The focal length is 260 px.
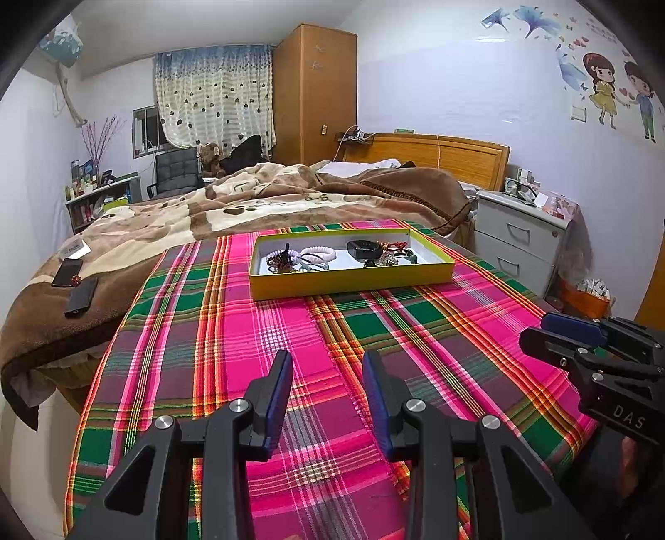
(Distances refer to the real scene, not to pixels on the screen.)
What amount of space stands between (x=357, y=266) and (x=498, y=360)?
0.238 meters

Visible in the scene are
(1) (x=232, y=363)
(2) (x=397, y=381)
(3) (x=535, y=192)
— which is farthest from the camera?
(3) (x=535, y=192)

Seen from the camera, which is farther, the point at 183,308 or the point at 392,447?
the point at 183,308

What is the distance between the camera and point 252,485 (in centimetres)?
12.1

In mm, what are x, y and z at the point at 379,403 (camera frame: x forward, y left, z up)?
(84, -18, -40)

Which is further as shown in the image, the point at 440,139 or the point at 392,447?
the point at 440,139

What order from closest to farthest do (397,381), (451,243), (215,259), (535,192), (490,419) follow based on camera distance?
(490,419) < (397,381) < (215,259) < (451,243) < (535,192)

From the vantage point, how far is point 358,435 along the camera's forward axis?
158 millimetres

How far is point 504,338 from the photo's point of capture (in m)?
0.240

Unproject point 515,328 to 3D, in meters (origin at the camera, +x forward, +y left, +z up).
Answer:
(0.254, -0.231, -0.047)

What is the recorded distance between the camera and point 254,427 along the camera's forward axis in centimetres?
7.1

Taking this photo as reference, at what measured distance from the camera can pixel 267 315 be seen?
27.9cm

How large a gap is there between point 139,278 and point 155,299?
0.245m

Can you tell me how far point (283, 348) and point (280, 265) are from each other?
15.3 cm

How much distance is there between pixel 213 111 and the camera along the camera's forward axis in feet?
6.371

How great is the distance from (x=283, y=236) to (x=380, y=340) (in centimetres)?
25.8

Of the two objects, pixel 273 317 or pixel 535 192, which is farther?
pixel 535 192

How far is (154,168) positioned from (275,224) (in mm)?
2206

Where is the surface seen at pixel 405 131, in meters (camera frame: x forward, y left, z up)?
(1.558, -0.559, 1.178)

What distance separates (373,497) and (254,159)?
2764 millimetres

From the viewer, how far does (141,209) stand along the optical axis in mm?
1105

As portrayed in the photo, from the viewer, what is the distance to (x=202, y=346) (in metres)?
0.229

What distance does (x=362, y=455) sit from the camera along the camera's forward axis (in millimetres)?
144
